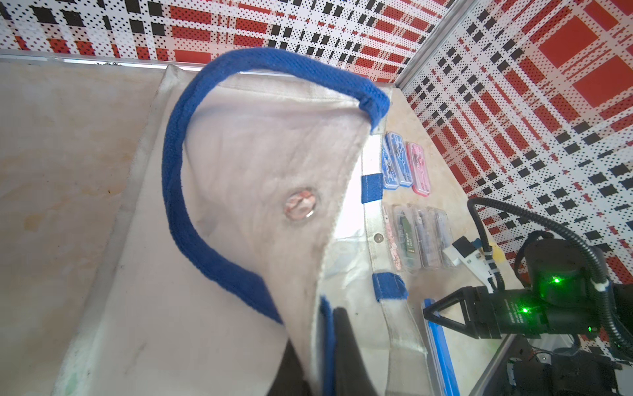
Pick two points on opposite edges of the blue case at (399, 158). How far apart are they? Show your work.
Physical size: about 15.7 cm
Endpoints: (392, 132), (408, 186)
Size in pixels = sqrt((408 - 392)^2 + (186 - 132)^2) = 56 px
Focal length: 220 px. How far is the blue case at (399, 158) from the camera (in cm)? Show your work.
Distance from the camera = focal length * physical size / size in pixels = 220 * 15.7 / 56 = 61.7 cm
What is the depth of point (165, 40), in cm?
42.8
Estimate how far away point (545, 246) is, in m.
0.29
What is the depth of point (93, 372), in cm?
22.8
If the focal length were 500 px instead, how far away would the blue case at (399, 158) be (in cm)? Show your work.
Distance from the camera = focal length * physical size / size in pixels = 500 * 15.7 / 56 = 140.2 cm
